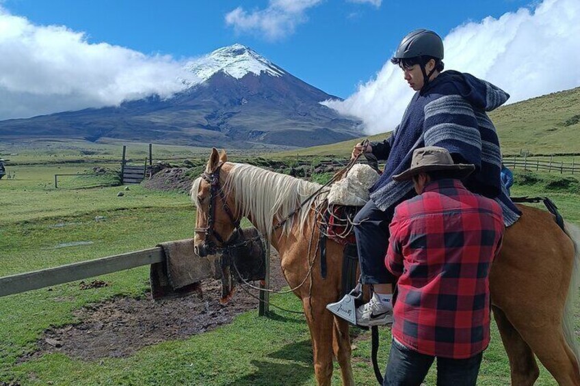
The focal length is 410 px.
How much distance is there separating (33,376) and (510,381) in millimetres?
5487

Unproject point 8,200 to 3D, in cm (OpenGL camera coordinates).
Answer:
(-1446, -39, -2111)

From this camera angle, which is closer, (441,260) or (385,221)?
(441,260)

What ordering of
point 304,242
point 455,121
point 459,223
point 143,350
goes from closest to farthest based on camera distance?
1. point 459,223
2. point 455,121
3. point 304,242
4. point 143,350

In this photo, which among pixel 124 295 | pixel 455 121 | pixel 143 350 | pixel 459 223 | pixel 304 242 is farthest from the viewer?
pixel 124 295

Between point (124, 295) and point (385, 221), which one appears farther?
point (124, 295)

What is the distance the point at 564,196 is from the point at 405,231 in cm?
2074

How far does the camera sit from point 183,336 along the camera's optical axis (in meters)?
6.00

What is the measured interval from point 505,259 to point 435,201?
4.17 ft

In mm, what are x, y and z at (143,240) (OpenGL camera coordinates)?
(-4342, -1424, -12219)

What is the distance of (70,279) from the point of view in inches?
188

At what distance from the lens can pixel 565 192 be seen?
20.6m

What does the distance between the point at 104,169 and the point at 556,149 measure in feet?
178

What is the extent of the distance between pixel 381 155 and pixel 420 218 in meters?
2.08

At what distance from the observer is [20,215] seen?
1591cm

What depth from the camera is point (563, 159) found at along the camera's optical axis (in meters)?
42.4

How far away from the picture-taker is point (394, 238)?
8.63ft

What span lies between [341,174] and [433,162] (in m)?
1.77

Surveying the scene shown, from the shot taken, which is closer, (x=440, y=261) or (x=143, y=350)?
(x=440, y=261)

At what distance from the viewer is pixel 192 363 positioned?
5.04 m

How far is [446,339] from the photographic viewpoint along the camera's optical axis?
250 centimetres

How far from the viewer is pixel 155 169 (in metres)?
31.9

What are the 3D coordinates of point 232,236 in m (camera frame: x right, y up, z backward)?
(-0.68, -0.51, -4.84)
